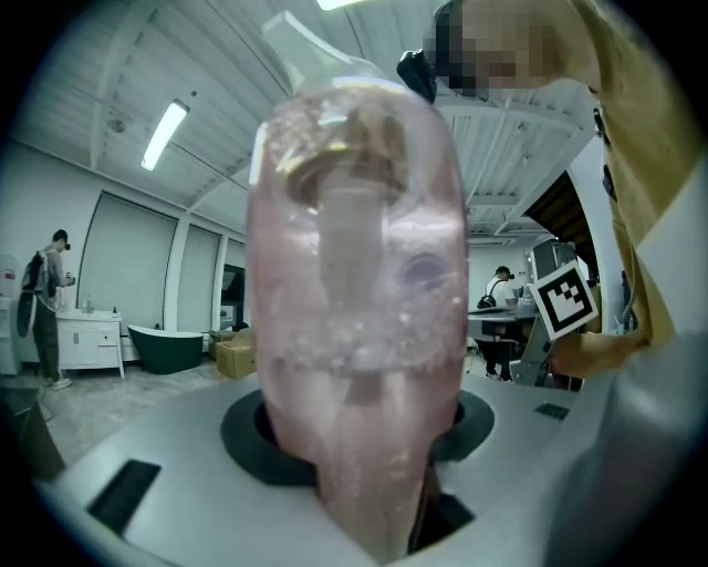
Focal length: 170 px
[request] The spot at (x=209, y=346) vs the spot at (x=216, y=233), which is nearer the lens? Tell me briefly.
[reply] The spot at (x=209, y=346).
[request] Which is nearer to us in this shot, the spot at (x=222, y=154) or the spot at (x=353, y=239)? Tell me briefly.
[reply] The spot at (x=353, y=239), I think.
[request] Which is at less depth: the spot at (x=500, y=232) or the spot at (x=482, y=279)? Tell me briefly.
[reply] Pretty sure it's the spot at (x=500, y=232).
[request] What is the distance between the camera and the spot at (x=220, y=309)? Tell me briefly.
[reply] The depth is 10.3 feet.
